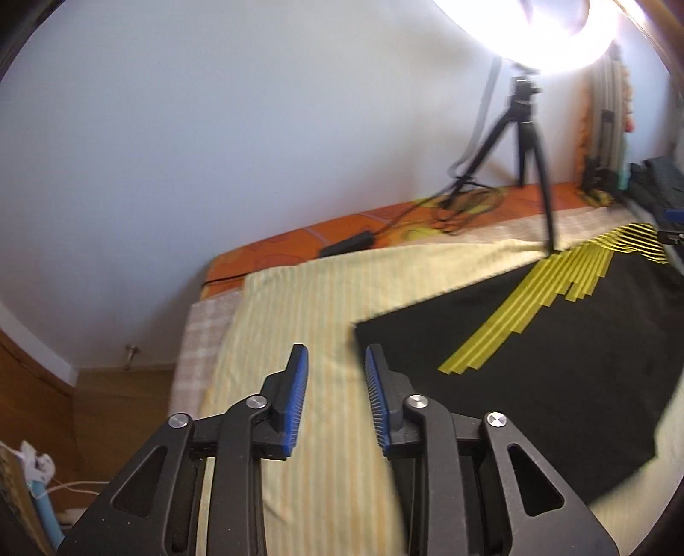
> Locate the pale striped sheet with one point.
x=299, y=308
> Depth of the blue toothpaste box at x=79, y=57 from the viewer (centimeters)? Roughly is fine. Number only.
no blue toothpaste box visible
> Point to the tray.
no tray in this image
> I'd like to know the distance between pixel x=246, y=436 and pixel x=234, y=214. In centimeters, please. Roughly is fine. Number only.
33
> Give a pixel on the orange bedcover, and its distance along the optical axis in centimeters.
x=381, y=219, 33 cm
> Can you measure pixel x=249, y=378 to pixel x=412, y=230 (centimeters)? Roughly is fine. Number only.
24
